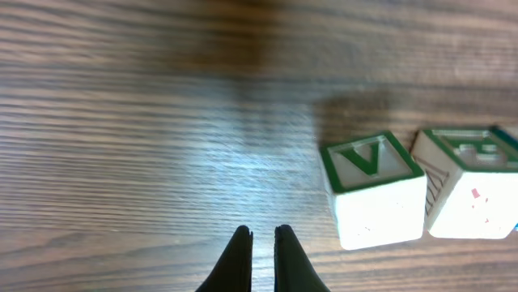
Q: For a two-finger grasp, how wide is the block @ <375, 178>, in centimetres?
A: approximately 3.1 cm
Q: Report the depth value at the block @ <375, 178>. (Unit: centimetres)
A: approximately 8.8 cm
